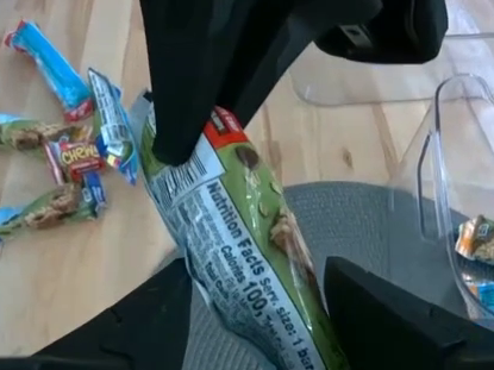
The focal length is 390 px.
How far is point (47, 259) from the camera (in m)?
0.303
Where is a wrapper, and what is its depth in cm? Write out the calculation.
Position in the image: (217, 195)
Edge pixels: (198, 287), (300, 236)
Size in pixels = √((300 − 198)² + (287 − 236)²) = 114 px
Physical size ≈ 2.9 cm
Distance = focal length × physical size ÷ size in pixels = 390 × 2.9 ÷ 114 = 9.9 cm
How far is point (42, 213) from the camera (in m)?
0.297
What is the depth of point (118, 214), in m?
0.324
